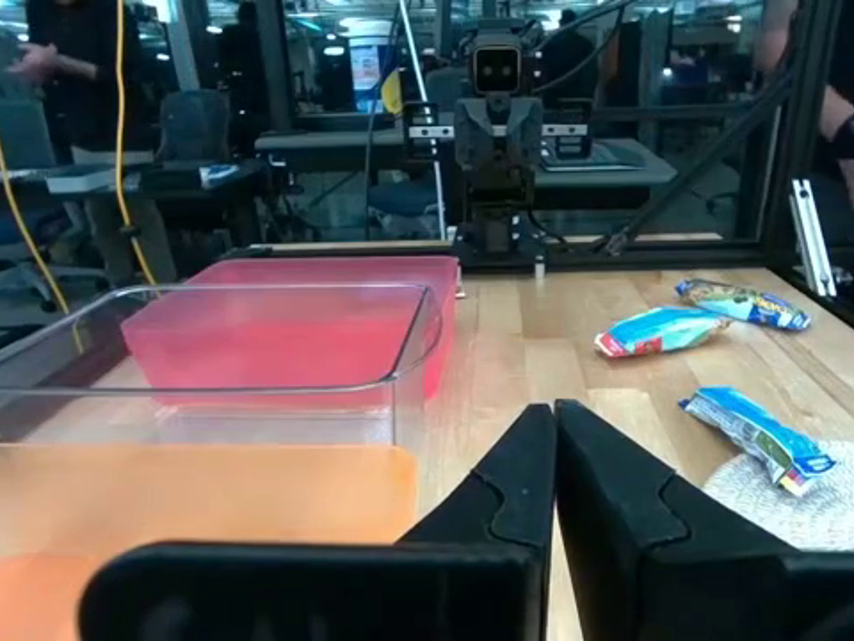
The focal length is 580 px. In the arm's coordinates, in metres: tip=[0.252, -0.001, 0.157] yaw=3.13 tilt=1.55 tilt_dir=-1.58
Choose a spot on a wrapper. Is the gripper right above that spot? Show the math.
Wrapper: pixel (789, 453)
Going straight down, the gripper lands: below the picture
Error right in the picture ~ 0.169 m
Error up in the picture ~ 0.192 m
Picture right, in the arm's axes = (cos(yaw), sin(yaw)) = (cos(3.13), sin(3.13)) = (-1.000, 0.012)
Picture up, in the arm's axes = (-sin(yaw), cos(yaw)) = (-0.012, -1.000)
Move = error right * picture right + error up * picture up = 0.169 * (-1.000, 0.012) + 0.192 * (-0.012, -1.000) = (-0.171, -0.190) m
Target = tip + move = (0.252, -0.001) + (-0.171, -0.190) = (0.081, -0.191) m
Length of the move = sqrt((-0.171)**2 + (-0.190)**2) = 0.256 m
Lined up (within 0.02 m)? 0.256 >= 0.02, so no
